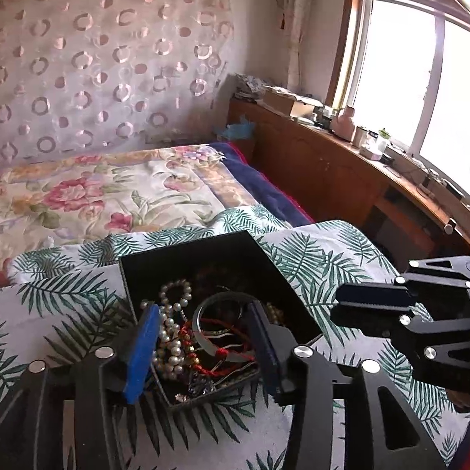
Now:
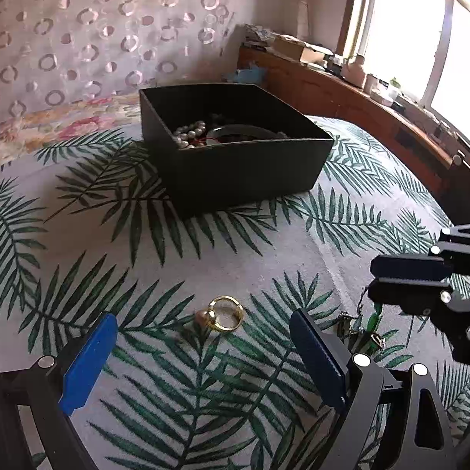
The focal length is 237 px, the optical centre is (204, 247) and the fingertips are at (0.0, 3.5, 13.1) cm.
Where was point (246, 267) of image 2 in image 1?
[225, 453]
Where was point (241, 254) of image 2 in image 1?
[222, 444]
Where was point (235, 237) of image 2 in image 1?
[218, 428]
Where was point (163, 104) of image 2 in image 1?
[143, 268]
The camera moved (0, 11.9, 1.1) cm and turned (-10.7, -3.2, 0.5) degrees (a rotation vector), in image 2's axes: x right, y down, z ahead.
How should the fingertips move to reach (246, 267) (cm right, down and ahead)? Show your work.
Same point in image 1: (225, 453)
Lens distortion: too large to triangulate
Estimated depth ≈ 14.4 cm
Right of the camera = (x - centre x) * depth / focal length = (246 - 204) * 14.4 / 237 = 2.6 cm
Down from the camera = (y - centre y) * depth / focal length = (267 - 247) * 14.4 / 237 = 1.2 cm
From the fingertips = (right, down, depth) - fingertips = (2.6, 1.2, 14.4) - (0.0, 3.5, 13.1) = (2.6, -2.3, 1.3) cm
Between the fingers? no
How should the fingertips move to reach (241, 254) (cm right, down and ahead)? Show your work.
Same point in image 1: (222, 444)
Lens distortion: too large to triangulate
Estimated depth ≈ 14.9 cm
Right of the camera = (x - centre x) * depth / focal length = (241 - 204) * 14.9 / 237 = 2.3 cm
Down from the camera = (y - centre y) * depth / focal length = (254 - 247) * 14.9 / 237 = 0.4 cm
From the fingertips = (right, down, depth) - fingertips = (2.3, 0.4, 14.9) - (0.0, 3.5, 13.1) = (2.3, -3.1, 1.8) cm
Between the fingers? no
